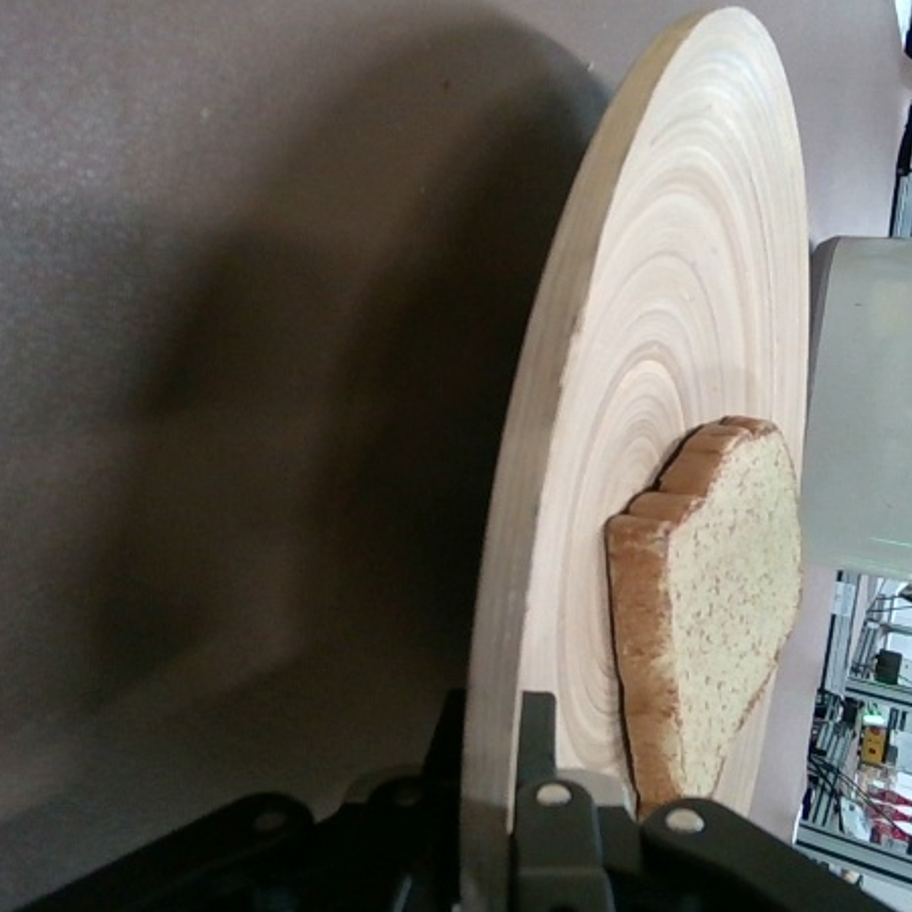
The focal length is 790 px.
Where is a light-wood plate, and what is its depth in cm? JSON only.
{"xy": [669, 319], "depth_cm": 22.6}
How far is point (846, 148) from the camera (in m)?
0.703
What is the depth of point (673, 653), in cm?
21.2
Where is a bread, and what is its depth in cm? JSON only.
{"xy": [706, 548], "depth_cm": 23.0}
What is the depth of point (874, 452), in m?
0.553
